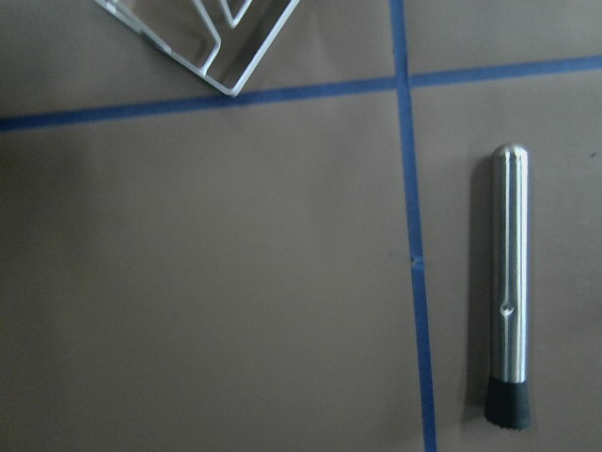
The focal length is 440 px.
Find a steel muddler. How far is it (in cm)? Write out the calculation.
Position in the image: (508, 292)
Endpoints: (507, 145), (507, 427)
Size in the image = 427 - 145 = 282 px
Actual size ≈ 21.2 cm
Depth = focal length · actual size / size in the image = 440 · 21.2 / 282 = 33.1 cm
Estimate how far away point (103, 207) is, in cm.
31.7
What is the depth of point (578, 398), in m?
0.342
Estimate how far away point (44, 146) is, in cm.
31.0
